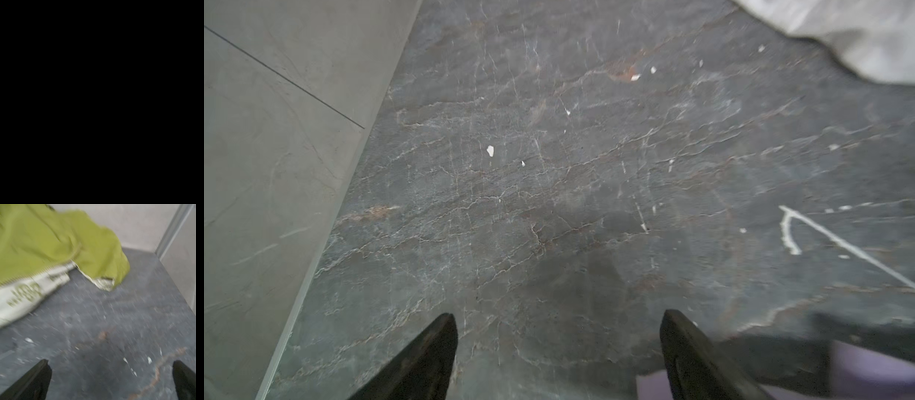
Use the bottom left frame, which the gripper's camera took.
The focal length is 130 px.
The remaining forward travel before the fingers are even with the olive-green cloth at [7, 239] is 18.6 centimeters.
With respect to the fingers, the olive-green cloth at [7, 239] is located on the left.
